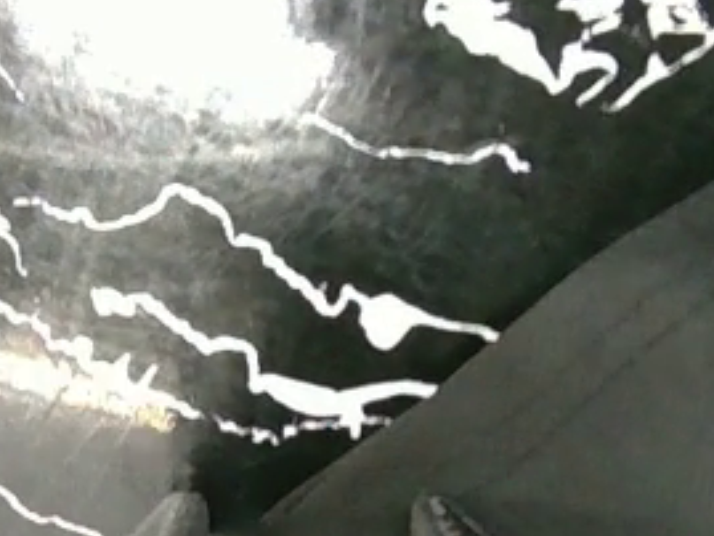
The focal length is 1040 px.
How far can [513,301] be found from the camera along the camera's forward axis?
0.14 meters

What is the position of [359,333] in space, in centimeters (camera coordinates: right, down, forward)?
(0.0, 0.9, 14.4)

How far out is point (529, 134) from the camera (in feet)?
0.45

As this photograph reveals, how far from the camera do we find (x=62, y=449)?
0.488 ft

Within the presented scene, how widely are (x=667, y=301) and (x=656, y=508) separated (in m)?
0.03

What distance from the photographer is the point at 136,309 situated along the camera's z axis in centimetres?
14.4

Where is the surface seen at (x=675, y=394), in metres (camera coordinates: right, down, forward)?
(0.044, 0.018, 0.144)

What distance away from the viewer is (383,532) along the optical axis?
149 mm

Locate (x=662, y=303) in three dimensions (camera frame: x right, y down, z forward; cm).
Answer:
(4.1, 0.5, 14.1)

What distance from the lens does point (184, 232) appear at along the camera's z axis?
0.464 feet

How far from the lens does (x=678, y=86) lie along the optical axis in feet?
0.45

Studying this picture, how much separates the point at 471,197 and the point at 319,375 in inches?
1.26

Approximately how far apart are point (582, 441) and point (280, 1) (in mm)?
72

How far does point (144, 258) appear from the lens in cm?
14.2

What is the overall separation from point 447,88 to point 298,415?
0.160 ft

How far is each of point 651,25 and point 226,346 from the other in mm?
69

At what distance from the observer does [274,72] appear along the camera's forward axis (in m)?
0.14

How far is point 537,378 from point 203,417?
0.05 m
